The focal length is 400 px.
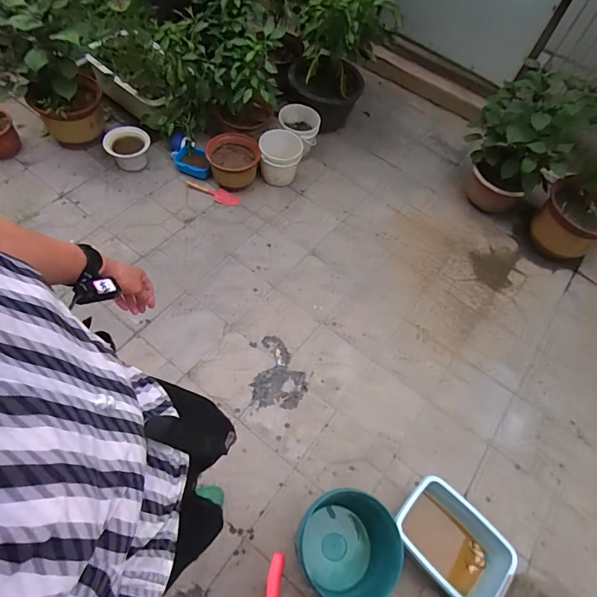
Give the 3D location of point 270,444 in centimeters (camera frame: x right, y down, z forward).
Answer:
(-9.1, 47.7, 129.8)

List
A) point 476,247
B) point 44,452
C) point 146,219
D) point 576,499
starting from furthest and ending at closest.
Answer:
point 476,247 > point 146,219 > point 576,499 > point 44,452

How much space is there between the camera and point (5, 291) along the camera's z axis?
278 millimetres

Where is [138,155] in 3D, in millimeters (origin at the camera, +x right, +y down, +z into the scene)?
(-693, -619, 1719)

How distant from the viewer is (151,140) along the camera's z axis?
68.25 inches

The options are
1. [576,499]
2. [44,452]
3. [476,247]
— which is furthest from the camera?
[476,247]

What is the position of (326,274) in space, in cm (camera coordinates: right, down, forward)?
(11.5, -10.0, 164.2)

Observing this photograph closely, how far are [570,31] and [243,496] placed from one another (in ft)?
7.602

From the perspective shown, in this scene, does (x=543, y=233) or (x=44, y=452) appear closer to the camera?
(x=44, y=452)

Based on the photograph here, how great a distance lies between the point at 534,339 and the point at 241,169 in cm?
137.1

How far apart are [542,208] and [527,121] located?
376 millimetres

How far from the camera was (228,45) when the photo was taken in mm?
1446

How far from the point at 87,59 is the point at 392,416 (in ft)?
6.098

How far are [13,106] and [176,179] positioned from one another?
0.748m

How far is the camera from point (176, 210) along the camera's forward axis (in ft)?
5.502

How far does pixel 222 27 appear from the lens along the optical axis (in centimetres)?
142.6

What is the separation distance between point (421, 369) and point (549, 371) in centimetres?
49.3

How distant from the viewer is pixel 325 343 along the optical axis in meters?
1.492

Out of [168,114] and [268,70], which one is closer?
[268,70]

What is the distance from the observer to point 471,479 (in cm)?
129.1

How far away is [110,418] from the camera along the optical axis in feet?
1.069

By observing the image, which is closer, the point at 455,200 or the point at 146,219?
the point at 146,219

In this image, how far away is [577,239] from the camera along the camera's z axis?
1660mm
